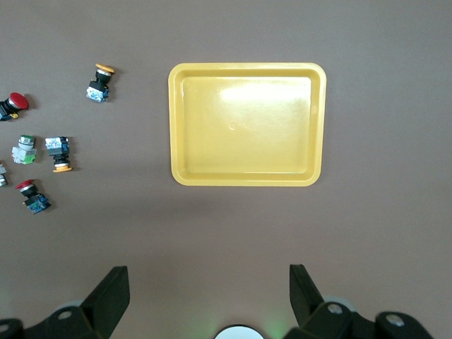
Does the width of the yellow tray seen at column 247, row 120 exceed 700mm? Answer: Nope
